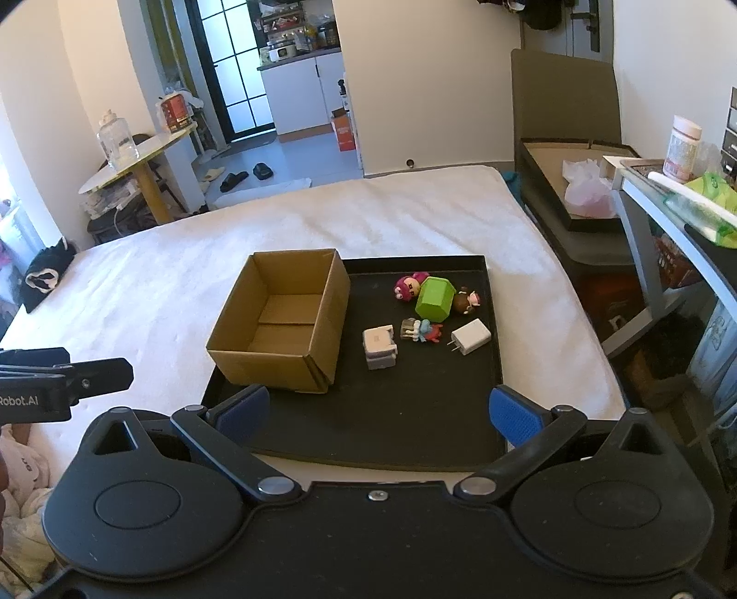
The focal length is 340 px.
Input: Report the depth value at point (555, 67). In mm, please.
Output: 734 mm
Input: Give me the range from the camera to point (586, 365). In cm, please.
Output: 41.8 cm
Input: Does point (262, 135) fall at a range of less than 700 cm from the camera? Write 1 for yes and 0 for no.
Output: 1
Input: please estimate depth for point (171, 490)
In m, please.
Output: 0.048 m
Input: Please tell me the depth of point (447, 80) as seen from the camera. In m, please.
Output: 1.482 m
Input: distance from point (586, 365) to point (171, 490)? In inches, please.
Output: 19.8 in
